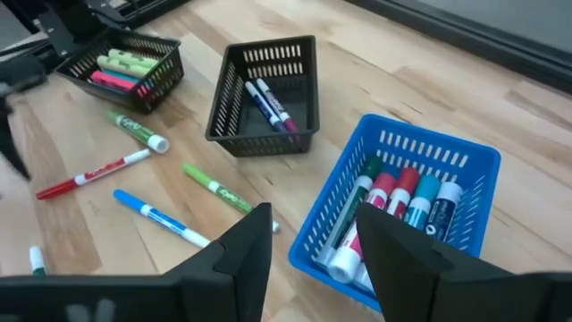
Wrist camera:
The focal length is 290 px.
forward end effector travel left to the green marker at (191, 170) (centimeters):
20
fingertip-to-blue-capped white marker at (130, 200) distance (centimeters):
27
the green marker at (191, 170) lateral offset from jaws (centimeters; positive means right):
-12
